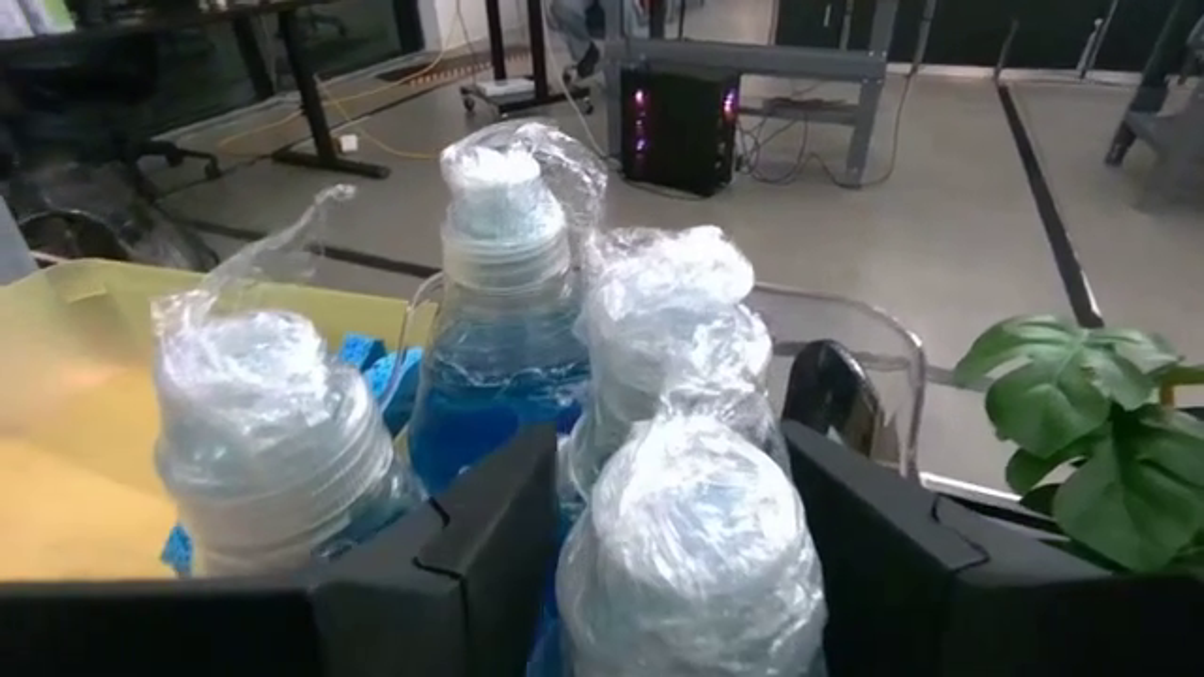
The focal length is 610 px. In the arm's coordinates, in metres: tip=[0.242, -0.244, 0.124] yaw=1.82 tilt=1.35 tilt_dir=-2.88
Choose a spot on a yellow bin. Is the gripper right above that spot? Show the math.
Yellow bin: at (85, 504)
Going straight down, the gripper lands at: (672, 440)
Error right in the image: about -0.263 m
Error up in the image: about 0.107 m (measured parallel to the ground, though from here the point appears below the landing spot)
Image right, in the arm's axes = (cos(yaw), sin(yaw)) = (cos(1.82), sin(1.82)) = (-0.247, 0.969)
Image up, in the arm's axes = (-sin(yaw), cos(yaw)) = (-0.969, -0.247)
Move = error right * image right + error up * image up = -0.263 * (-0.247, 0.969) + 0.107 * (-0.969, -0.247) = (-0.039, -0.281) m
New position = tip + move = (0.242, -0.244) + (-0.039, -0.281) = (0.203, -0.525) m
Length of the move = sqrt((-0.039)^2 + (-0.281)^2) = 0.284 m
Lined up (within 0.02 m)? 0.284 >= 0.02, so no
